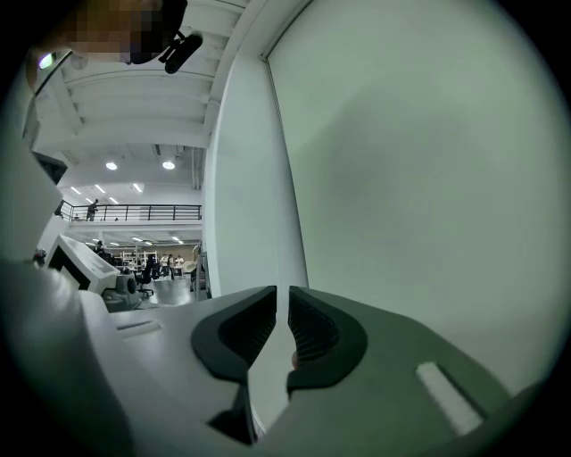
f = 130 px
<question>What is the depth value of point (197, 120)? No need to be exact. Tell me briefly.</question>
<answer>Point (197, 120) sits 115 centimetres from the camera.</answer>
<question>How much is the distance from point (202, 117) to point (247, 246)? No need to be exact. Tell me briefly.</question>
<answer>The 3D distance between point (202, 117) and point (247, 246) comes to 172 centimetres.</answer>
<question>Is point (265, 209) nearer the camera than point (202, 117), or is it the reverse? Tell me briefly.</question>
<answer>Depth-wise, of point (265, 209) and point (202, 117), the nearer is point (265, 209).</answer>
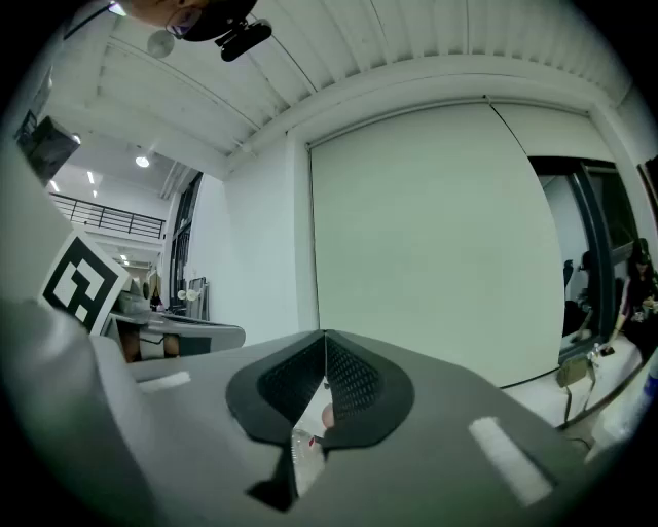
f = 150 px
<question>What is the depth value of point (361, 213)? No need to be exact. Tell me briefly.</question>
<answer>Point (361, 213) sits 92 centimetres from the camera.</answer>
<question>How much is the distance from point (469, 223) to point (330, 338)? No need to be exact. Tell me briefly.</question>
<answer>The 3D distance between point (469, 223) and point (330, 338) comes to 93 centimetres.</answer>
<question>Is point (469, 223) nearer the camera than point (242, 314), or is it the reverse? Tell me briefly.</question>
<answer>Depth-wise, of point (469, 223) and point (242, 314), the nearer is point (469, 223).</answer>
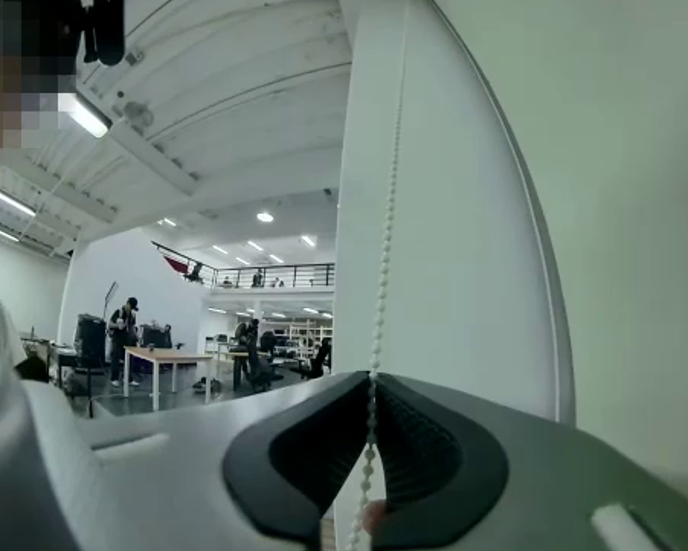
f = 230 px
<question>What is the depth value of point (196, 121)? No need to be exact. Tell me briefly.</question>
<answer>Point (196, 121) sits 133 centimetres from the camera.</answer>
<question>How much is the distance from point (447, 362) to point (220, 200)? No need to be exact. Tell me briefly.</question>
<answer>The 3D distance between point (447, 362) and point (220, 200) comes to 228 centimetres.</answer>
<question>Is point (337, 147) nearer the camera than point (447, 362), or is it the reverse? Tell me briefly.</question>
<answer>Depth-wise, of point (337, 147) and point (447, 362), the nearer is point (447, 362).</answer>
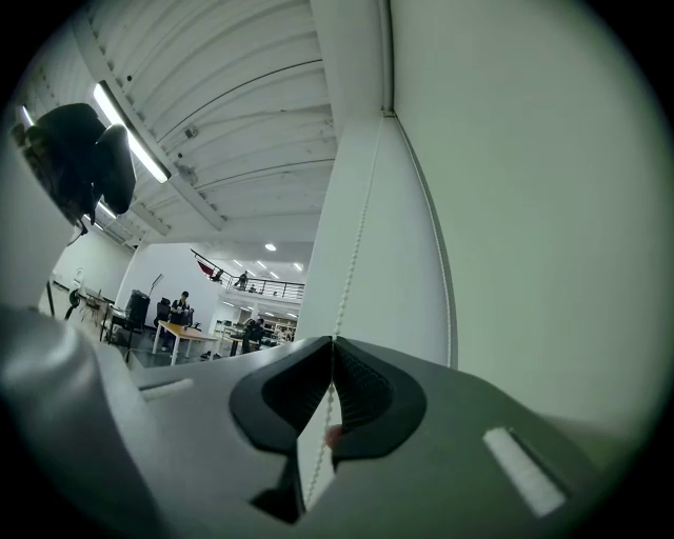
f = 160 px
<question>What is the depth value of point (238, 135)? No need to be exact. Tell me briefly.</question>
<answer>Point (238, 135) sits 89 centimetres from the camera.</answer>
<question>How much is the distance from point (304, 174) to point (206, 226)? No need to be exact. Tell me briefly.</question>
<answer>The 3D distance between point (304, 174) and point (206, 226) comes to 159 centimetres.</answer>
<question>Is point (265, 142) nearer the camera than point (306, 197), or is it the reverse? Tell me briefly.</question>
<answer>Depth-wise, of point (265, 142) and point (306, 197), the nearer is point (265, 142).</answer>
